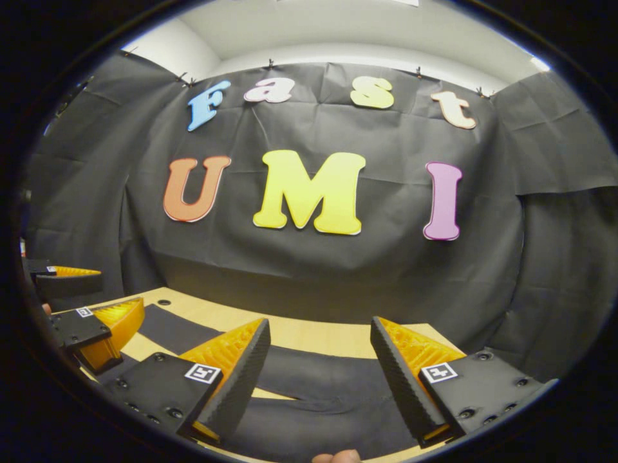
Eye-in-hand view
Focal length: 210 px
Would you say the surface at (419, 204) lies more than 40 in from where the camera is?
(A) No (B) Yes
(A)
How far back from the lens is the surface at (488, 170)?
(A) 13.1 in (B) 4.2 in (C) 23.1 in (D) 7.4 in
(C)
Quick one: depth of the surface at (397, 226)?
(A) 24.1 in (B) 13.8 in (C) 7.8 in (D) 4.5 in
(A)
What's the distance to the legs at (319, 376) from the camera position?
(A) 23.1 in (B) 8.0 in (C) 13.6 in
(C)
